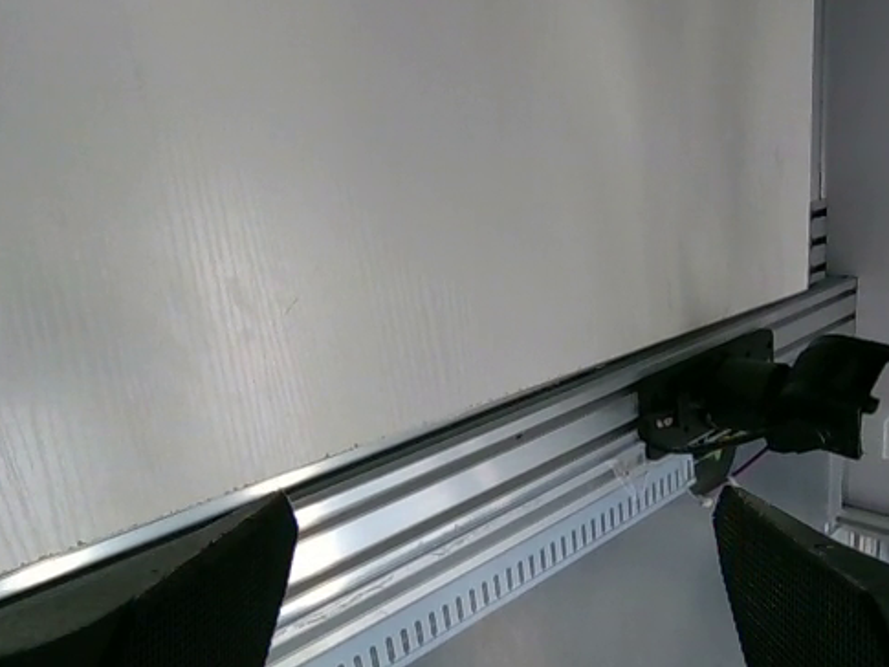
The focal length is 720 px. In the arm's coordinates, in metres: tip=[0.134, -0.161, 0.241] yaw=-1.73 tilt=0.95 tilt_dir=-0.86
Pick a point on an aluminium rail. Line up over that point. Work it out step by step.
Aluminium rail: at (468, 499)
Spot straight below the gripper: (154, 372)
Offset right in the image ≈ 0.184 m
Offset up in the image ≈ -0.103 m
Image right, in the arm's axes = (cos(yaw), sin(yaw)) = (cos(-1.73), sin(-1.73)) = (-0.159, -0.987)
Image up, in the arm's axes = (-sin(yaw), cos(yaw)) = (0.987, -0.159)
Move = offset right × image right + offset up × image up = 0.184 × (-0.159, -0.987) + (-0.103) × (0.987, -0.159) = (-0.131, -0.165) m
Target = tip + move = (0.134, -0.161) + (-0.131, -0.165) = (0.003, -0.326) m
Length of the move = √((-0.131)² + (-0.165)²) = 0.211 m
Lined up before the move (within 0.02 m)? 0.211 ≥ 0.02, so no
